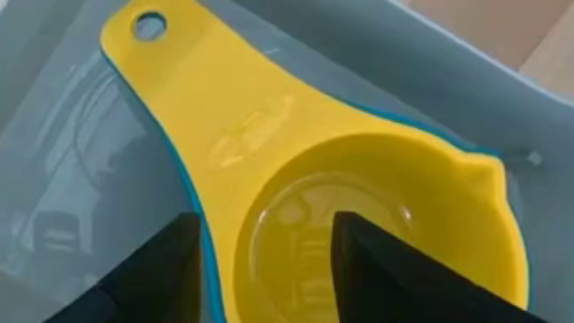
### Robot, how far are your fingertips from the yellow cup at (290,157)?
approx. 0.043 m

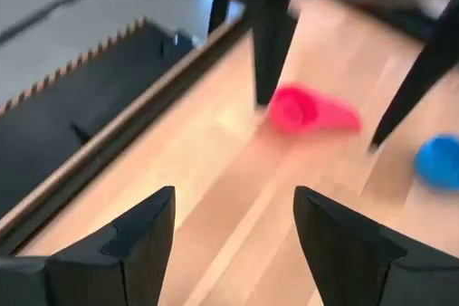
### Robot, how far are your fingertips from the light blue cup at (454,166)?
approx. 0.374 m

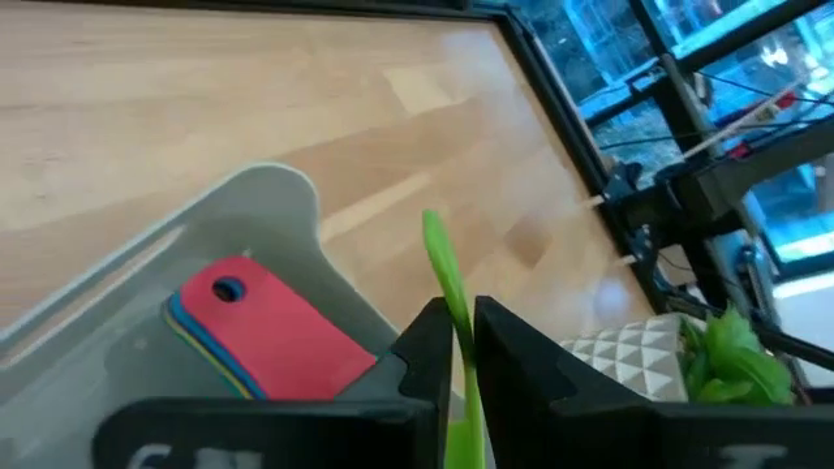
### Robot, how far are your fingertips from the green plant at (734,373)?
approx. 0.248 m

